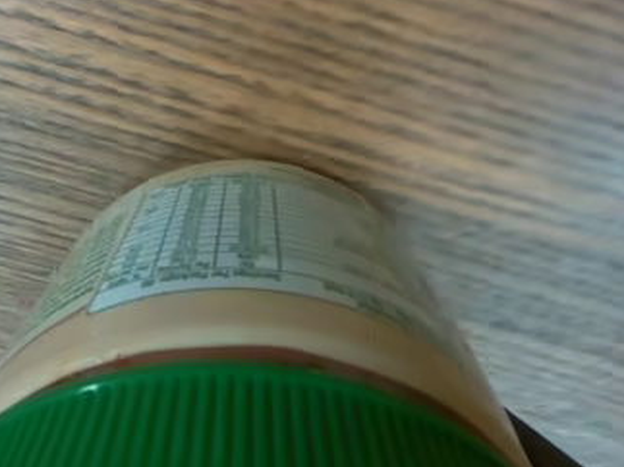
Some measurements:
Input: Guess how far the jar located at (x=242, y=371) is from the lens. (Unit: centimeters) Number only.
Output: 5.7
Input: Please compare the surface at (x=354, y=390) and the surface at (x=284, y=226) and say which is nearer to the camera.
Output: surface at (x=354, y=390)
Input: depth from camera for the surface at (x=132, y=82)
(Unit: centimeters) Number only.
Output: 10.1
Input: The surface at (x=176, y=87) is how far from the camera in centimeters? Number only.
Output: 10.2
Input: Can you estimate how far the surface at (x=290, y=236) is from the jar located at (x=242, y=371) in centimeters? Number only.
Output: 2.8
Input: Estimate, in the real 3D scene, the distance from the surface at (x=132, y=82) to the surface at (x=354, y=390). (Unit: centimeters) Number only.
Output: 6.7
Input: distance camera the surface at (x=373, y=176)
(Unit: centimeters) Number only.
Output: 11.2
Input: what is distance of the surface at (x=290, y=236) to the camera
(Unit: centimeters) Number only.
Output: 8.2
